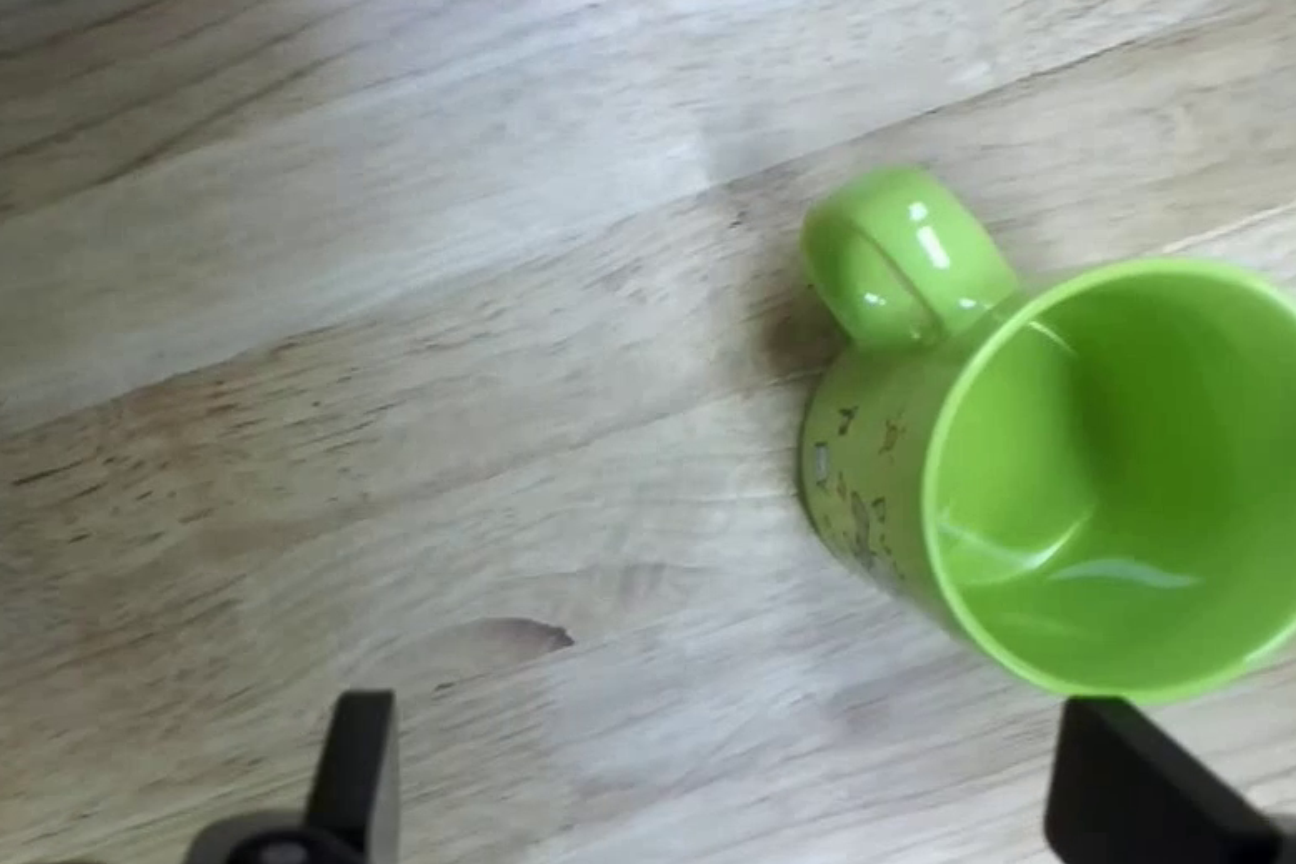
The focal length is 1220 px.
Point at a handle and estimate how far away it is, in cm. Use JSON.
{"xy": [907, 267], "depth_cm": 25.0}
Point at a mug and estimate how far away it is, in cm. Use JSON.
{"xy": [1085, 446], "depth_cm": 31.4}
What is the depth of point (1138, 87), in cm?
30.8
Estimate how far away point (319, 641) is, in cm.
33.5
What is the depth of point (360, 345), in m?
0.32
